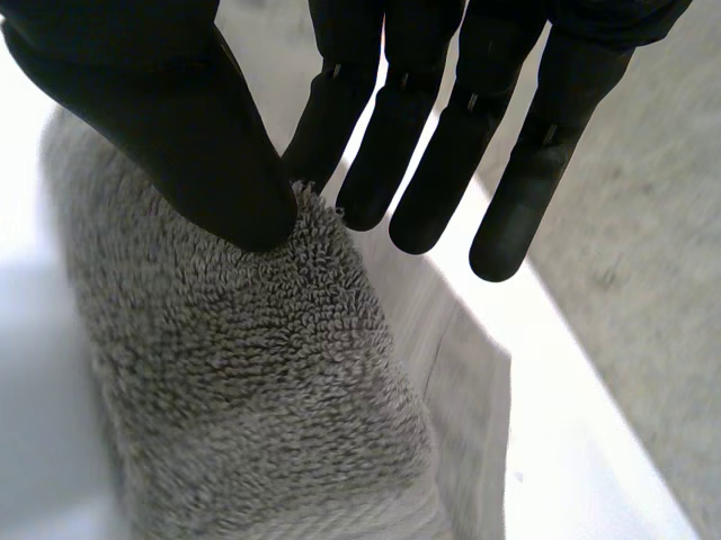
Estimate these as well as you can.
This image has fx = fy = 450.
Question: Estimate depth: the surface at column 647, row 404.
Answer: About 0.54 metres from the camera.

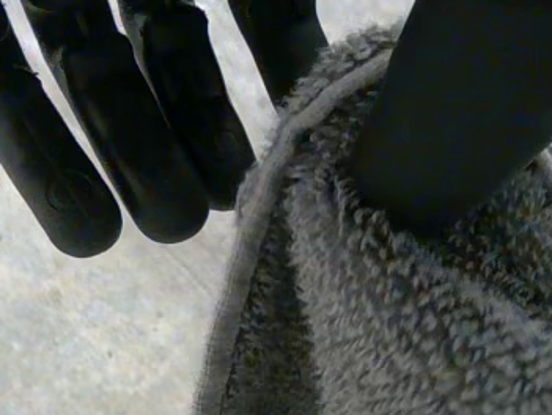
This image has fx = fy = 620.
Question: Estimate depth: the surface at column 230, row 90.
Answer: About 0.76 metres from the camera.

